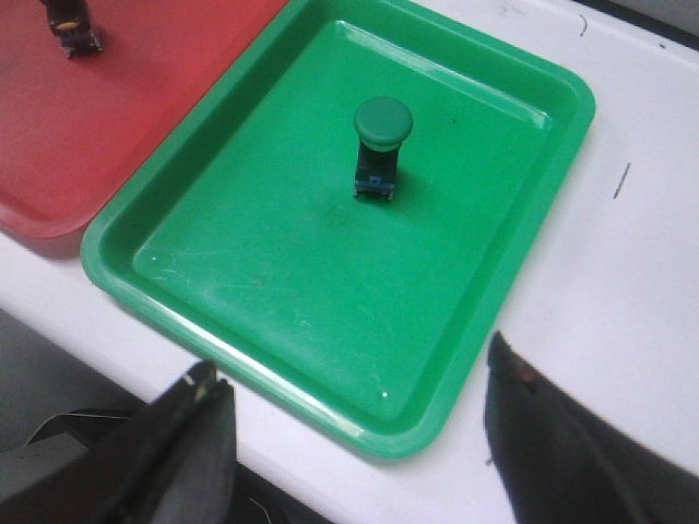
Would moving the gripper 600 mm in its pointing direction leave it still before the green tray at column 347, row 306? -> no
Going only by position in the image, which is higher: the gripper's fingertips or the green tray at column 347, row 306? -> the green tray at column 347, row 306
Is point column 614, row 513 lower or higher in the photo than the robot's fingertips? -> lower
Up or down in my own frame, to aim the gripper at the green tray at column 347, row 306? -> down
